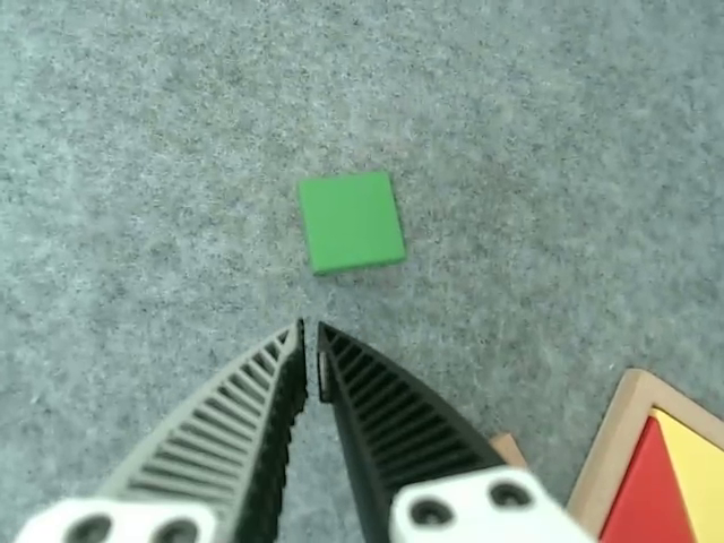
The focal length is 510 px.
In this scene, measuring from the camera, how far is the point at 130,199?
16.7 centimetres

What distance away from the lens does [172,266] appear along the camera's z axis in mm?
168

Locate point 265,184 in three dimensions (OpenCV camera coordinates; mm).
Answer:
(-30, -29, 176)

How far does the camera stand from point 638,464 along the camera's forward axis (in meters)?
0.179

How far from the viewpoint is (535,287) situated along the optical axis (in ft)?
0.632

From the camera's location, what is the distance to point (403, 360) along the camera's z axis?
0.182m

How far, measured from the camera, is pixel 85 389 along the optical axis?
6.27 inches

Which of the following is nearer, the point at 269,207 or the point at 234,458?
the point at 234,458

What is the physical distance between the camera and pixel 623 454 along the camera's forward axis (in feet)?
0.595

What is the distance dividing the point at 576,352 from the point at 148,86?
0.588 ft

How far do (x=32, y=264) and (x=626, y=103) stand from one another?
0.734ft

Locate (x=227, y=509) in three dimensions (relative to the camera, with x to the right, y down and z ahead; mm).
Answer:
(-18, 35, 75)

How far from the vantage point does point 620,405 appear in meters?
0.189

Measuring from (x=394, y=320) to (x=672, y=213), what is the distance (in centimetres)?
12.3

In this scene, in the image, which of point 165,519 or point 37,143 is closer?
point 165,519

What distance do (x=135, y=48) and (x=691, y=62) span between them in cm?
21.8

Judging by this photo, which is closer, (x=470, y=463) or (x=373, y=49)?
(x=470, y=463)
